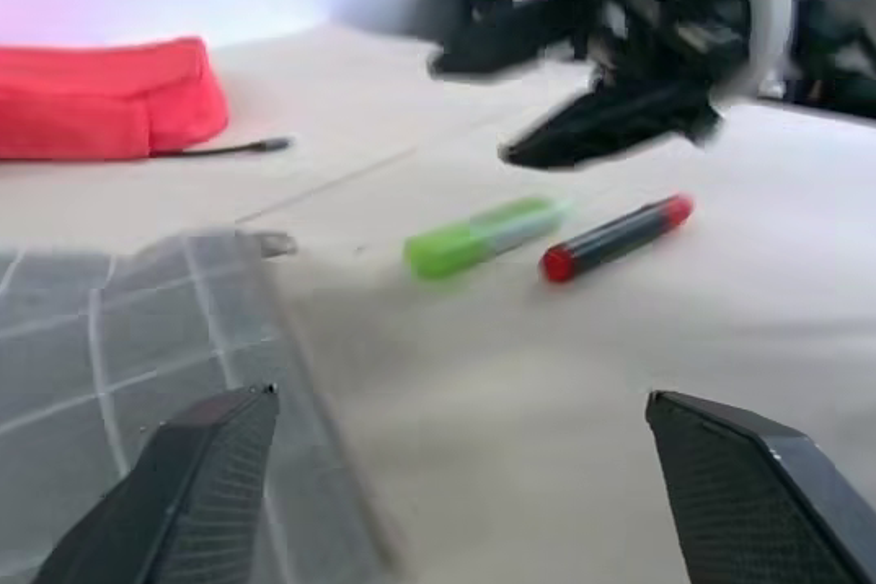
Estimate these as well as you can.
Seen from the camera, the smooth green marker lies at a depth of 31.8 cm.
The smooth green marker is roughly 2.2 cm across.
